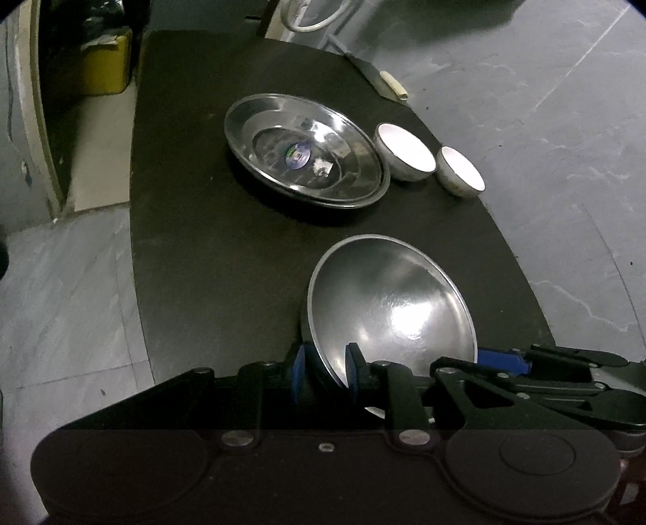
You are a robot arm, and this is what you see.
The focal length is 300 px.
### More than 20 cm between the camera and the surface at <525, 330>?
Yes

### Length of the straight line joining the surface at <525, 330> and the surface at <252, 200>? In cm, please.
About 35.9 cm

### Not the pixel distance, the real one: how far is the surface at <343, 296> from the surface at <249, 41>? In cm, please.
About 50.2 cm

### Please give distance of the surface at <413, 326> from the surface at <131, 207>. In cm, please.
About 22.7 cm

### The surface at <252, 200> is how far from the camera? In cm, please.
About 24.2 cm

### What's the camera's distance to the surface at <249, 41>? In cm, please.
About 40.7 cm

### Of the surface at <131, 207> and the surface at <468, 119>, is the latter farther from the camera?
Yes

